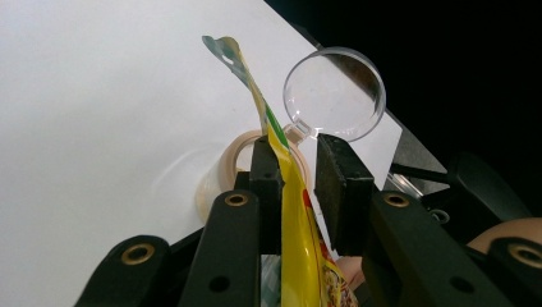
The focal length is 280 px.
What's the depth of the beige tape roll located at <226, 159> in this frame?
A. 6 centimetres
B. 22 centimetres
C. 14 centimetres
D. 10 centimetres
B.

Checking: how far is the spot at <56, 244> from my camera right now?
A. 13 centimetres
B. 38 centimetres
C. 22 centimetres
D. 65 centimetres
C.

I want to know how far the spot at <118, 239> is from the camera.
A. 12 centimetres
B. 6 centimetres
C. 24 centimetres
C.

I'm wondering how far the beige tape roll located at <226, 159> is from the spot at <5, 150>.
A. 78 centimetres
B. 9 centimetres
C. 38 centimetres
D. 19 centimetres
D.

